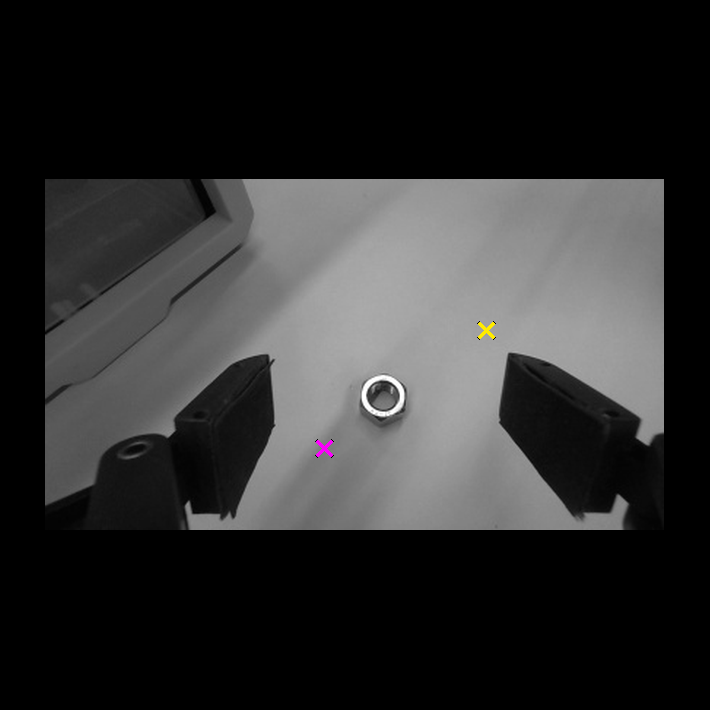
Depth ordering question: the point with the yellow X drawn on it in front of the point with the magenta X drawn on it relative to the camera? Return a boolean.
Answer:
False
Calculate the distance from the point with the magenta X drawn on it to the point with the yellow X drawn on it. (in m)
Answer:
0.106 m
